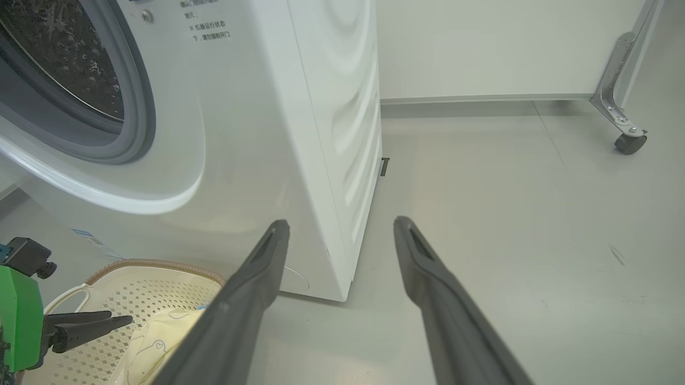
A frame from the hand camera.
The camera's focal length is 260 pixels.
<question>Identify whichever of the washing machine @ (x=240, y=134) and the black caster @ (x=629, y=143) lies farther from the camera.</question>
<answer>the black caster</answer>
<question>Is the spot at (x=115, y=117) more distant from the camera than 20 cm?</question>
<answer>yes</answer>
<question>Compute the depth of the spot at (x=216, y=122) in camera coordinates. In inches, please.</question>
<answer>That's 9.0 in.</answer>
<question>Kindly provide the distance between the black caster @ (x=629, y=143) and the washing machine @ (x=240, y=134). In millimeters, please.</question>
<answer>~874 mm</answer>
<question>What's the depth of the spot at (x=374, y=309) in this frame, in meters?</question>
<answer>Depth: 0.451 m.</answer>
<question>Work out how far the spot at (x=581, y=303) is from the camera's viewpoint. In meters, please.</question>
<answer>0.406 m or so.</answer>
